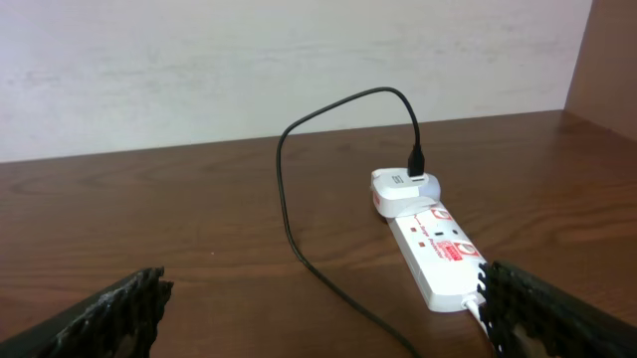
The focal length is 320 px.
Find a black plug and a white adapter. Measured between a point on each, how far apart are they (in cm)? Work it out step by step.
Black plug: at (416, 158), depth ≈ 34.5 cm
White adapter: at (405, 194), depth ≈ 33.7 cm
Gap across the image ≈ 4.0 cm
Depth gap = 34.5 − 33.7 = 0.8 cm
Distance = √(gap across the image² + depth gap²) = √(4.0² + 0.8²) = 4.1 cm
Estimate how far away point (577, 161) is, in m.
0.46
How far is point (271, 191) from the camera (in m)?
0.45
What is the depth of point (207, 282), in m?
0.31
